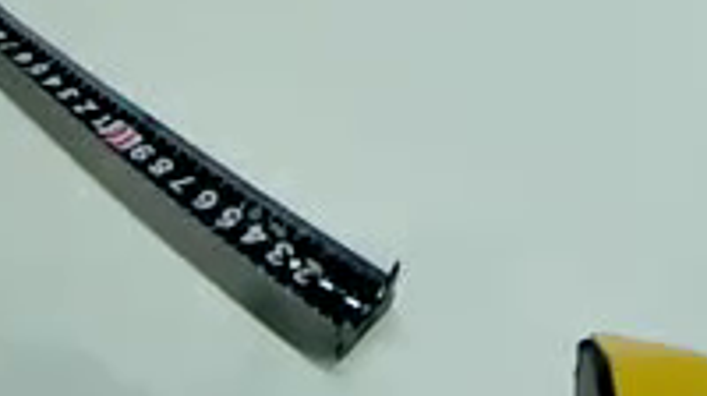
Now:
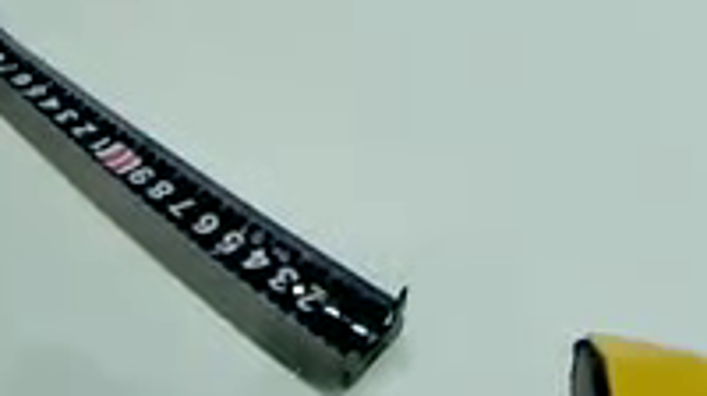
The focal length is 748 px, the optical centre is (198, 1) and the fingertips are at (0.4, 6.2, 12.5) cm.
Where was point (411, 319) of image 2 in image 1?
[402, 294]
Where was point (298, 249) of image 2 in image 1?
[294, 225]
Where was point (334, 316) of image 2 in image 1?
[328, 289]
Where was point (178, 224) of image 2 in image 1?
[178, 200]
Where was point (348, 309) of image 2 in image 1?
[342, 283]
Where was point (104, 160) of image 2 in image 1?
[106, 137]
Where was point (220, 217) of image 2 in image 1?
[219, 194]
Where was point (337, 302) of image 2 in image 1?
[332, 276]
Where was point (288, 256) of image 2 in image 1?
[284, 231]
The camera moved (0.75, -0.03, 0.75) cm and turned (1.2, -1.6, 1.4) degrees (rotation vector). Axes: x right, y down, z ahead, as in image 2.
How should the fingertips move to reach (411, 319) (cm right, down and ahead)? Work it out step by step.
In image 1: (402, 294)
Lens distortion: too large to triangulate
Estimated depth ≈ 18.9 cm
Right of the camera ≈ 5.9 cm
Down from the camera ≈ 8.9 cm
Offset = (right, down, depth) - fingertips = (5.9, 8.9, 18.9) - (0.4, 6.2, 12.5) = (5.5, 2.7, 6.4) cm
Between the fingers? no
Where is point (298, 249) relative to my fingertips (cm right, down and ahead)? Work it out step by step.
In image 1: (294, 225)
Lens distortion: small
With the camera's turn undone = (294, 225) rotated by (-1.2, 1.6, -1.4) degrees = (322, 240)
Shift in x = 322 - 298 = 24 px
Pixels from centre = 322 - 198 = 124 px
Depth = (focal length · move right - pixels from centre · move ahead) / shift = (748 · 0.75 - 124 · 0.75) / 24 = (561 - 93) / 24 = 468 / 24 = 19.5 cm
Right of the camera ≈ 2.7 cm
Down from the camera ≈ 6.8 cm
Offset = (right, down, depth) - fingertips = (2.7, 6.8, 19.5) - (0.4, 6.2, 12.5) = (2.3, 0.6, 7.0) cm
Between the fingers? no
